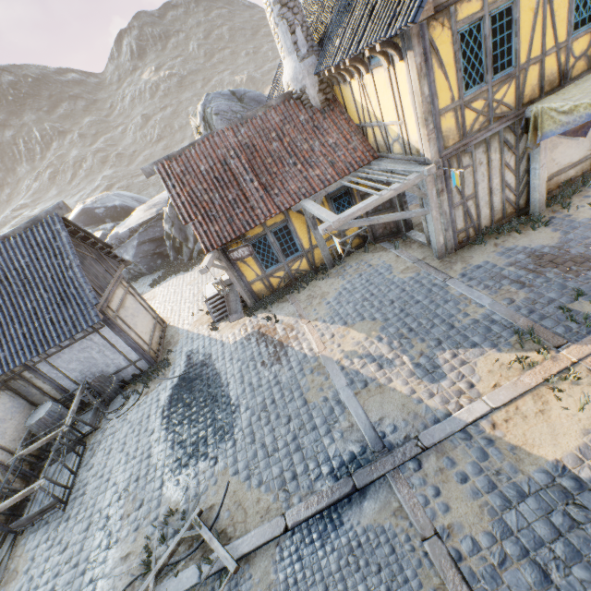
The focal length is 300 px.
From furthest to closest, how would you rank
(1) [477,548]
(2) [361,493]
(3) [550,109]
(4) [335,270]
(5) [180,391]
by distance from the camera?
(4) [335,270], (5) [180,391], (3) [550,109], (2) [361,493], (1) [477,548]

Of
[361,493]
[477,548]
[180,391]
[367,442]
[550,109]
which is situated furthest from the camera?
[180,391]

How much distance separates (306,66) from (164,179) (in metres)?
6.00

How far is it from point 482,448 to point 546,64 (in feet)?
29.8

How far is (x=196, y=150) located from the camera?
10312 millimetres

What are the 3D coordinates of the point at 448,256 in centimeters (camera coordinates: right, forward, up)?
(475, 918, 122)

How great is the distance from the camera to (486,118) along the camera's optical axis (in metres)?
7.46

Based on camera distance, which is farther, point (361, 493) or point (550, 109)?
point (550, 109)

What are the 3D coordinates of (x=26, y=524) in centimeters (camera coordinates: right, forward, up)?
(-706, 775, -602)

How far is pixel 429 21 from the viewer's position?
616 centimetres

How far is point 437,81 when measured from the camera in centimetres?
674

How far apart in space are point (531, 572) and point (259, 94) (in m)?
21.3

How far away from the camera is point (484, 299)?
7352 mm

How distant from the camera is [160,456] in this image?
309 inches

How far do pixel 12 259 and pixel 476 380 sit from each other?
13.3 meters

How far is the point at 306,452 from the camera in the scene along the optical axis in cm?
627

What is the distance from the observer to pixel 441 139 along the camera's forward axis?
7367mm

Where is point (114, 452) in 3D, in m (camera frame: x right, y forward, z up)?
(-5.31, 8.70, -4.61)

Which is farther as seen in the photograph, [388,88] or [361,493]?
[388,88]

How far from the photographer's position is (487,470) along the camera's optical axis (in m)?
4.77

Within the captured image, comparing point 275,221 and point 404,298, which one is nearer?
point 404,298

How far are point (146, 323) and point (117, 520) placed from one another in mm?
6882

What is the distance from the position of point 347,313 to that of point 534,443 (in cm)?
520
